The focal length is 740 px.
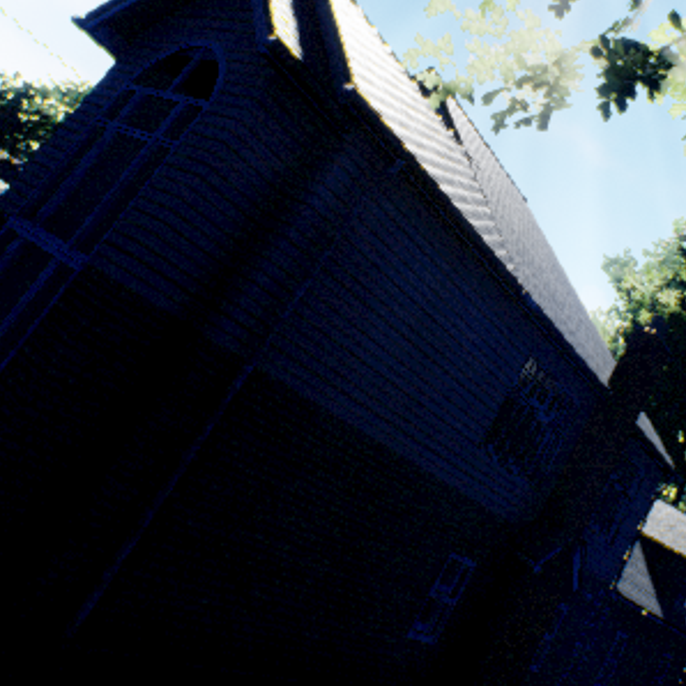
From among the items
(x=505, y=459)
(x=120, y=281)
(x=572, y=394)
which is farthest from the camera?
(x=505, y=459)

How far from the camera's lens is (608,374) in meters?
17.3

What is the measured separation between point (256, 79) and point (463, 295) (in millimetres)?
4837

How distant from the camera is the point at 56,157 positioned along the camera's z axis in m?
11.3

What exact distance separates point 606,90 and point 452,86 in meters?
2.26

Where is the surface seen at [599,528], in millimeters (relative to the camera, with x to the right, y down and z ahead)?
(6453, 4520, 18466)

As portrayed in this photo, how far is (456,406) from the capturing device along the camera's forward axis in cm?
1275

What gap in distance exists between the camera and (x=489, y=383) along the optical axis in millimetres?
13157

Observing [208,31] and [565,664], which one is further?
[565,664]

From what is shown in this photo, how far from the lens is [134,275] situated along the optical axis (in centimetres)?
882

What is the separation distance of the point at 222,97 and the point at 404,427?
5.73 m

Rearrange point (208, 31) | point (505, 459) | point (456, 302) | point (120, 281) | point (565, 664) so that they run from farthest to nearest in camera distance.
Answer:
point (505, 459)
point (565, 664)
point (456, 302)
point (208, 31)
point (120, 281)

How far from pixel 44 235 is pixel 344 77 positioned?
4.41m

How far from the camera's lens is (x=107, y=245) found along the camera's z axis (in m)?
9.23

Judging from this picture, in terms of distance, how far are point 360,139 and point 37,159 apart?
517 cm

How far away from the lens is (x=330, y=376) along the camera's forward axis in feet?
34.7

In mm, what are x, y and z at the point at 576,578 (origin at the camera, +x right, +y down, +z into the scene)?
(5184, 5049, 16472)

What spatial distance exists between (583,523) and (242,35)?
1216 centimetres

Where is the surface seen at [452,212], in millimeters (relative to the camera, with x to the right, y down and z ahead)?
(1606, -1906, 10427)

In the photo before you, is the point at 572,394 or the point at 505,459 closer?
the point at 572,394

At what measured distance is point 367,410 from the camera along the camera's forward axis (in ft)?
37.1

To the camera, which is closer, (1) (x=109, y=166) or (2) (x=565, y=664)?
(1) (x=109, y=166)

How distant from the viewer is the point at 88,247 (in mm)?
13093
